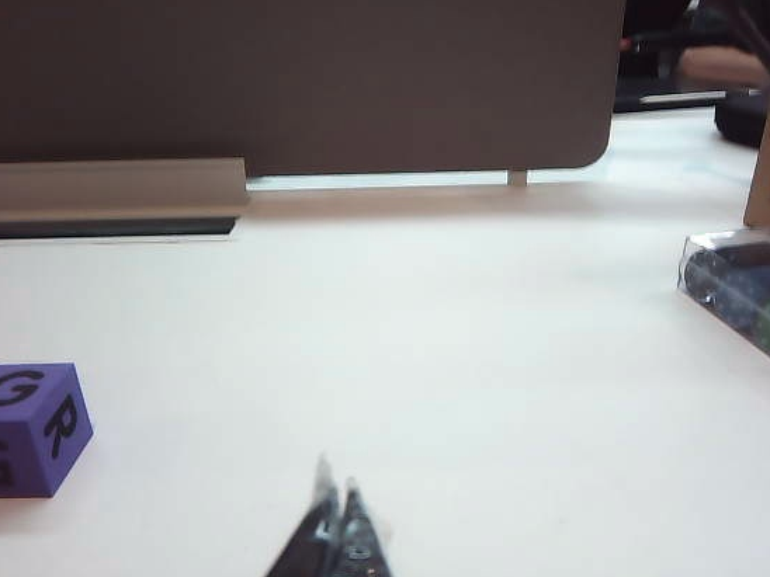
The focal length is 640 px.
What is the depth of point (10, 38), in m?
0.675
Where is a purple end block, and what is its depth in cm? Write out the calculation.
Location: (11, 430)
Edge pixels: (16, 364), (16, 497)
Size in pixels = 497 - 364 = 133 px
Real size ~ 6.9 cm
Distance from the camera = focal length * real size / size in pixels = 640 * 6.9 / 133 = 33.2 cm
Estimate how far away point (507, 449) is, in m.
0.356
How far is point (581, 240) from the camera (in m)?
0.623
